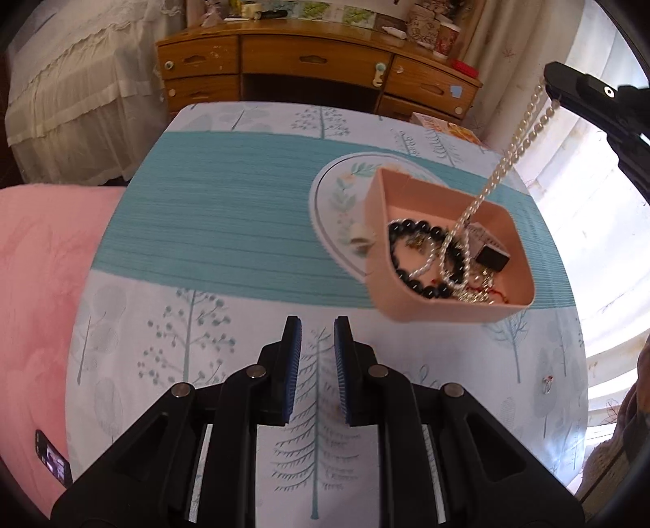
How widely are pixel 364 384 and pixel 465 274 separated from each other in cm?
18.2

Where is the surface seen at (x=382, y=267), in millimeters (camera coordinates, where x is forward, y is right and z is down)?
(179, 47, 9)

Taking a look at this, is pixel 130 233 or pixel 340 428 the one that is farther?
pixel 130 233

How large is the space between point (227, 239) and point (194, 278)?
1.88 inches

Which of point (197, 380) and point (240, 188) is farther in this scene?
point (240, 188)

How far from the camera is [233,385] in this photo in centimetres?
7.0

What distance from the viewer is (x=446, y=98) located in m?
0.68

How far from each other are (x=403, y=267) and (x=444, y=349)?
0.284 feet

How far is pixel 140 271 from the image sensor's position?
18.8 centimetres

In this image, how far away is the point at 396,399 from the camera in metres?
0.06

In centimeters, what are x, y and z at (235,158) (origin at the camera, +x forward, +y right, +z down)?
(27.5, -10.2, -11.8)

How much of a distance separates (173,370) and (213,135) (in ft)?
0.97

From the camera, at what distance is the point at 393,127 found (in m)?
0.36

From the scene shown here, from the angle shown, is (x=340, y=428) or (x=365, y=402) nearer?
(x=365, y=402)

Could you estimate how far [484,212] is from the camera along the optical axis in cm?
24.5

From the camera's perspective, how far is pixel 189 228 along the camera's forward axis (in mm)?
219

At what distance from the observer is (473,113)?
739 mm
